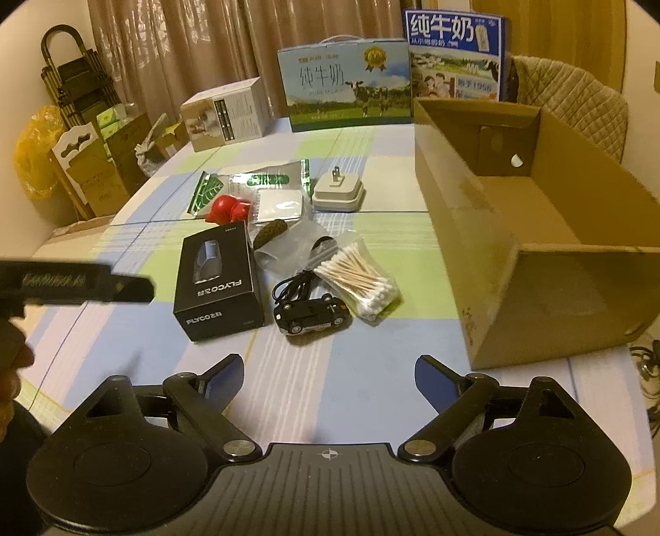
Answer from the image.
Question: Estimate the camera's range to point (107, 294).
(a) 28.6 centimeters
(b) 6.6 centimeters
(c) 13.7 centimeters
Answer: c

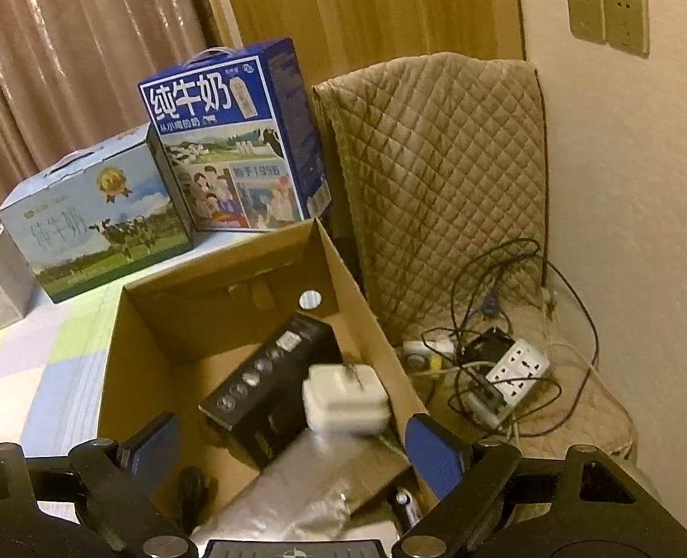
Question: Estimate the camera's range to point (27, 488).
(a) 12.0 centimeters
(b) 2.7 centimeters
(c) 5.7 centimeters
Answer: c

